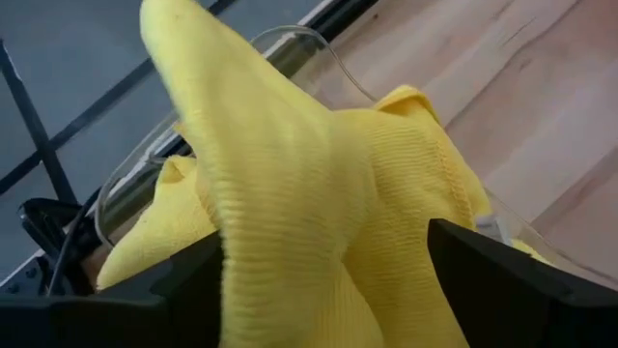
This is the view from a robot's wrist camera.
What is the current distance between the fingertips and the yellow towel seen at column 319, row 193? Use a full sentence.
The gap between the jaw tips and the yellow towel seen at column 319, row 193 is about 2.1 cm.

